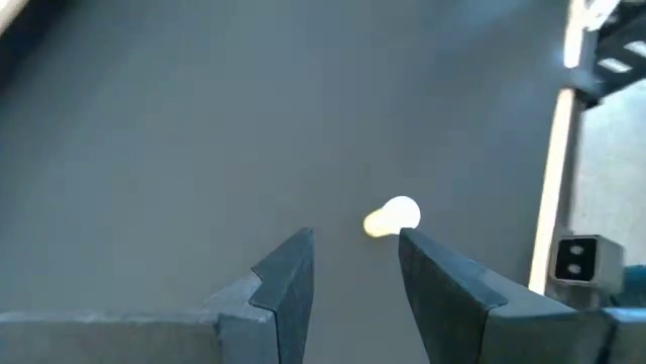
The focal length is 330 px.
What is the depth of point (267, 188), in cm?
29.1
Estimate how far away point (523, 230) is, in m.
0.331
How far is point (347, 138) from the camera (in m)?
0.317
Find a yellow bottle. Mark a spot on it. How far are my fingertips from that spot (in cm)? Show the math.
Where the fingertips would meet: at (355, 242), depth ≈ 11.0 cm
Yellow bottle: at (392, 216), depth ≈ 24.3 cm
Forward = object depth - fingertip depth = 24.3 - 11.0 = 13.3 cm
Right of the fingertips ≈ 3.9 cm
Down from the fingertips ≈ 0.4 cm
Straight-line distance = √(forward² + right² + down²) = √(13.3² + 3.9² + 0.4²) = 13.9 cm
